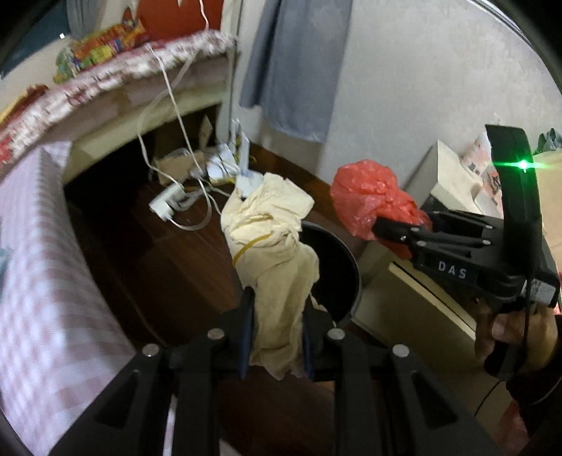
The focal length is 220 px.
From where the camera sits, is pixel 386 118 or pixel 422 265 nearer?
pixel 422 265

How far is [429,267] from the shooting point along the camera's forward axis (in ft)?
0.36

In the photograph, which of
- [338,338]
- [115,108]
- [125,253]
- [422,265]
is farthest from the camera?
[125,253]

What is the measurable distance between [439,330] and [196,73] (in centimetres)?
101.9

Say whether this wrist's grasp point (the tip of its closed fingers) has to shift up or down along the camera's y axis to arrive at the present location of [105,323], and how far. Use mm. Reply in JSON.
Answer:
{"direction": "down", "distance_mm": 51}

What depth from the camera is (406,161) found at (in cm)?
53.3

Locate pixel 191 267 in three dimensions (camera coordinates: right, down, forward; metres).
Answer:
(-0.249, 0.086, 0.602)

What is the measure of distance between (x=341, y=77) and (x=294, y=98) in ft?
0.67

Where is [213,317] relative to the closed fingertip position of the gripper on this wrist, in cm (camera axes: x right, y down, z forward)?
(-16.6, 17.6, 40.3)

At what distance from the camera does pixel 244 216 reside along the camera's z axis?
0.13 m

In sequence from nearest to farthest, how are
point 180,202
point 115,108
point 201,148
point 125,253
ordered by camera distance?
point 115,108, point 125,253, point 180,202, point 201,148

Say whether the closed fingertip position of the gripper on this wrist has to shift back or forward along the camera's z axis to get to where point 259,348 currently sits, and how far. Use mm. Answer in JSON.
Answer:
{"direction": "back", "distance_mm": 35}

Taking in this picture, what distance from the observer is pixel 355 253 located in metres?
0.72

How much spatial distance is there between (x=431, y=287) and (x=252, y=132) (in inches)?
34.28

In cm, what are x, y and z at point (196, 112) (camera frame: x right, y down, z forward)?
(-34.3, -55.7, 78.1)

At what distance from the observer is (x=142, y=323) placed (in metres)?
0.41

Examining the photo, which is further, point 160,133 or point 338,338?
point 160,133

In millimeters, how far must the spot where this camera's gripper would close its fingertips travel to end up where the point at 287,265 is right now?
28

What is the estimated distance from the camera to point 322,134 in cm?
49.5

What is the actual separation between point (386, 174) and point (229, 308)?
1.664 feet

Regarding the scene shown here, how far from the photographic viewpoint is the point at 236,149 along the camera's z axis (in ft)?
2.96

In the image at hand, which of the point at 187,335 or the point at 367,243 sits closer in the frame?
the point at 187,335

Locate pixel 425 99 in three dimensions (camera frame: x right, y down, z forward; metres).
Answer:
(0.399, -0.371, 0.375)

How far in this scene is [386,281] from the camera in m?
0.38

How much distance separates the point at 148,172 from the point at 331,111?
29.80 inches

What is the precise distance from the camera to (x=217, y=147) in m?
0.90

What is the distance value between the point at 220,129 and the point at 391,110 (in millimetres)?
731
